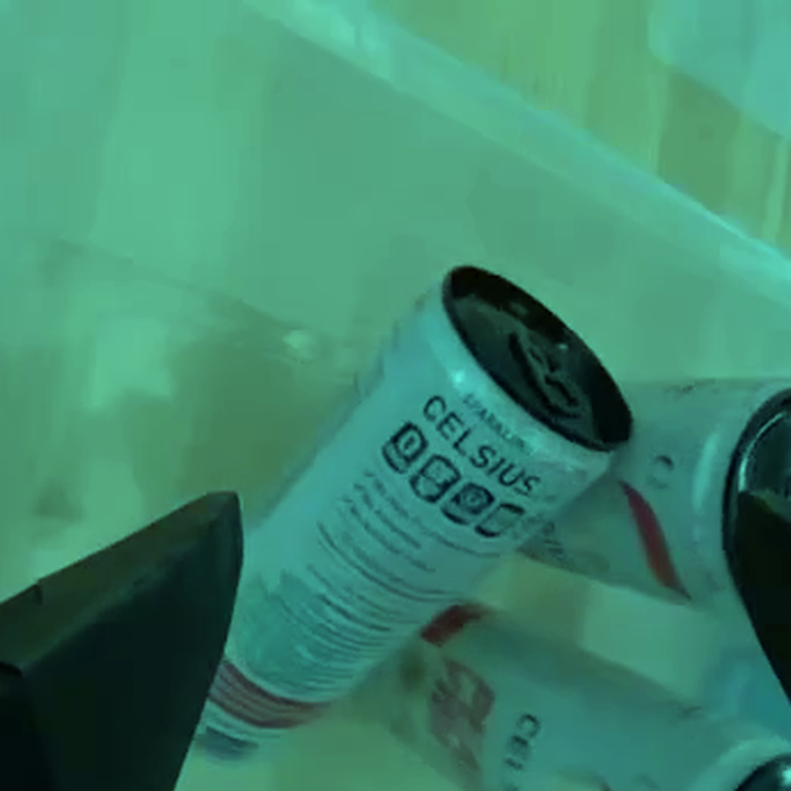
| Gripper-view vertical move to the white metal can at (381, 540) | Down |
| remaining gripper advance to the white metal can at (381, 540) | 2 inches |
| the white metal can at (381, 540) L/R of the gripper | Left |
